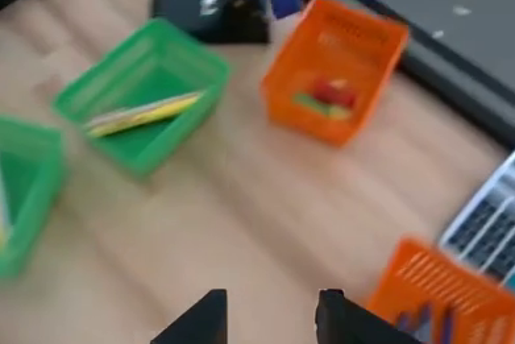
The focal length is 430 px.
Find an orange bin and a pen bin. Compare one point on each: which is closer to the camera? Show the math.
Orange bin: pixel (426, 278), depth ≈ 39.5 cm
Pen bin: pixel (158, 66), depth ≈ 49.4 cm
Depths: 39.5 < 49.4
Answer: orange bin
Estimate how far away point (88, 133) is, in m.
0.41
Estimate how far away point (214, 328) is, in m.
0.08
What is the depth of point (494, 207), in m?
0.42
